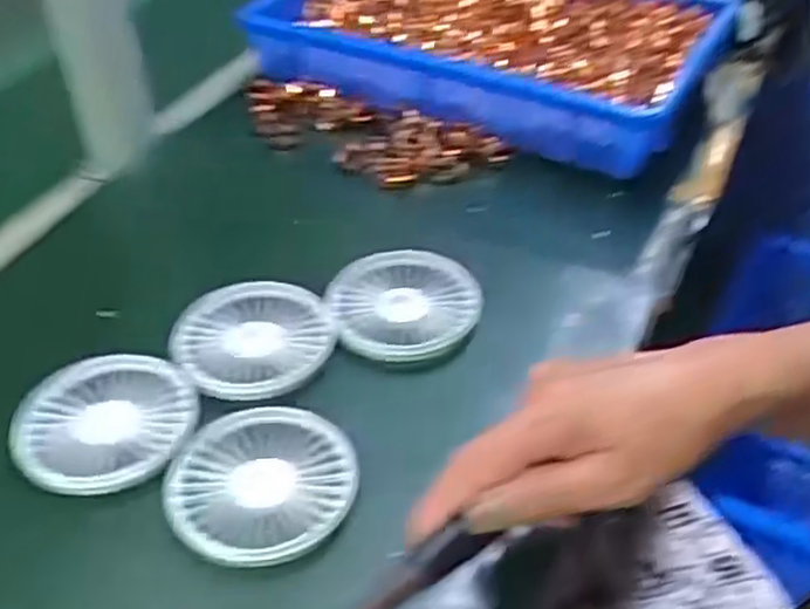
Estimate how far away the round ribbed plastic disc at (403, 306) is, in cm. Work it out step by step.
Endpoints: (323, 299), (483, 299)
Physical span ≈ 9.7 cm
Span in pixels = 483 − 323 = 160 px
Focal length ≈ 850 px
Depth = focal length × physical span / span in pixels = 850 × 9.7 / 160 = 51.5 cm
